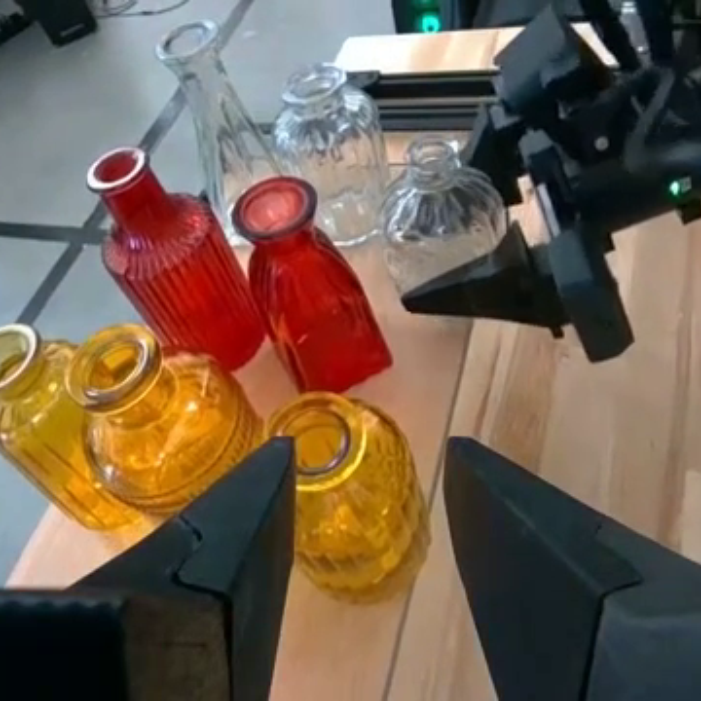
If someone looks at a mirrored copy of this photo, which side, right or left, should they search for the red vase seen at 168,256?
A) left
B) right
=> B
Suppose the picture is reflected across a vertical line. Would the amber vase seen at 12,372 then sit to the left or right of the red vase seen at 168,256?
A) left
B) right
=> B
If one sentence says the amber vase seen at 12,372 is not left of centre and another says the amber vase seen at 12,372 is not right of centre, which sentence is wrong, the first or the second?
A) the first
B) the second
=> A
